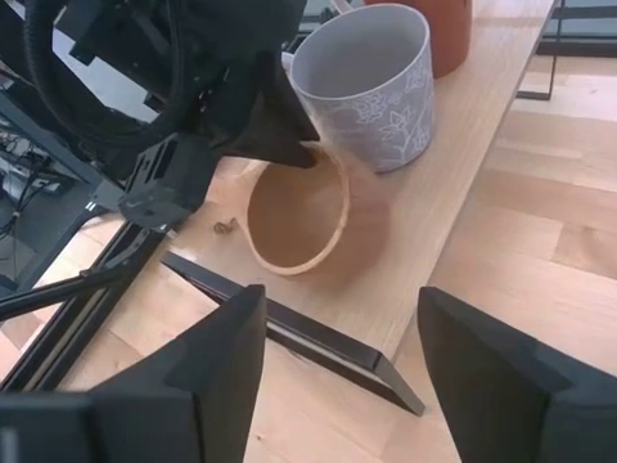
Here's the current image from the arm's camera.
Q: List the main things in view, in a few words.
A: Mugs, wooden board, black robotic gripper, dark gripper fingers, cables
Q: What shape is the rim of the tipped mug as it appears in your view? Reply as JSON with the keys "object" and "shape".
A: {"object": "rim of the tipped mug", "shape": "oval"}
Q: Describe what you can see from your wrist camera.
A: Several mugs are on a light wooden board, one of them tipped so its open rim faces the camera, next to a pale mug with a floral pattern. Another black robotic gripper reaches in from the upper left and is at the tipped mug. Two dark gripper fingers are visible at the bottom of the view, above a pale wooden surface.
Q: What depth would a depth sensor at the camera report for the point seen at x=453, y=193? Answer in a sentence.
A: The camera sees the point seen at x=453, y=193 at a depth of 308 mm.
